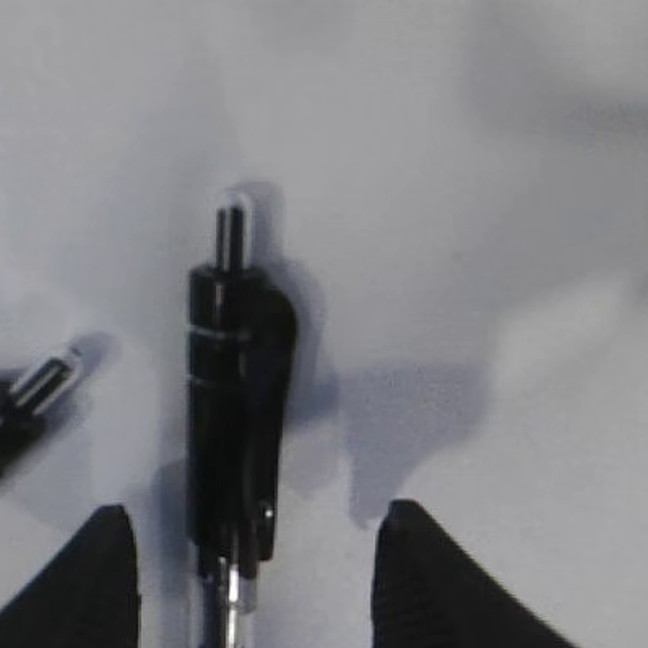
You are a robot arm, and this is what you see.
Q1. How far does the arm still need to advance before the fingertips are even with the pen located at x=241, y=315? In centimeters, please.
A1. Still 0.8 cm.

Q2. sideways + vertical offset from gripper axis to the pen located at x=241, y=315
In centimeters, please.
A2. Move the gripper 0.1 cm left and 3.1 cm up.

